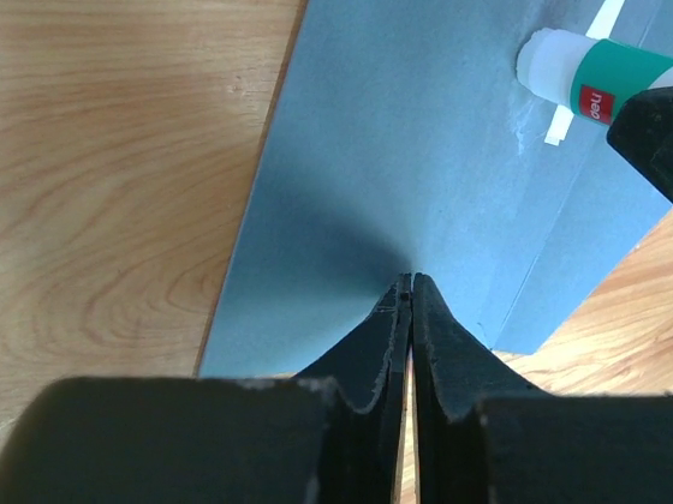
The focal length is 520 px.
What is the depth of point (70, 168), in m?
0.091
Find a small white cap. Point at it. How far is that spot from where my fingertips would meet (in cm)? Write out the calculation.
Where the fingertips would meet: at (408, 282), depth ≈ 14.9 cm
Small white cap: at (551, 57), depth ≈ 12.8 cm
Ahead = object depth - fingertip depth = 12.8 - 14.9 = -2.1 cm
Right of the fingertips ≈ 3.5 cm
Down from the fingertips ≈ -5.8 cm
Distance = sqrt(ahead^2 + right^2 + down^2) = sqrt((-2.1)^2 + 3.5^2 + (-5.8)^2) = 7.1 cm
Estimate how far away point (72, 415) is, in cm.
3.2
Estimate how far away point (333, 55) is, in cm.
10.8
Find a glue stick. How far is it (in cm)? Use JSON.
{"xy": [585, 72], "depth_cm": 12.0}
